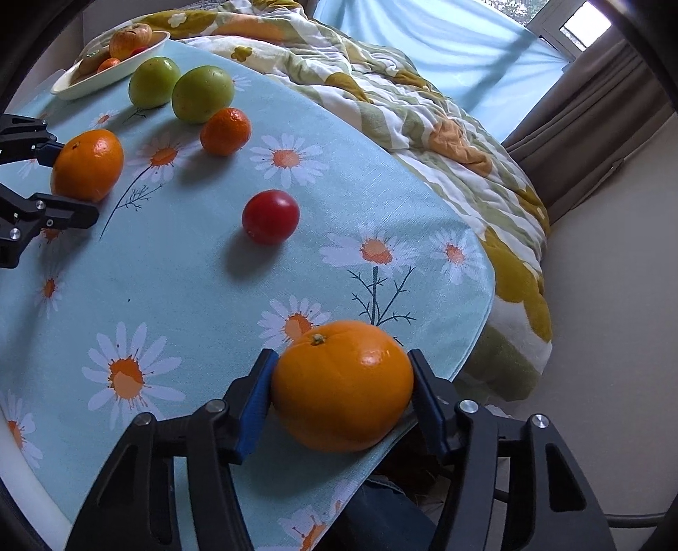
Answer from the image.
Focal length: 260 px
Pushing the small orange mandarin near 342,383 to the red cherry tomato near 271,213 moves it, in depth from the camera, farther
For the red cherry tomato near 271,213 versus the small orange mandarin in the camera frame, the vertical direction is up.
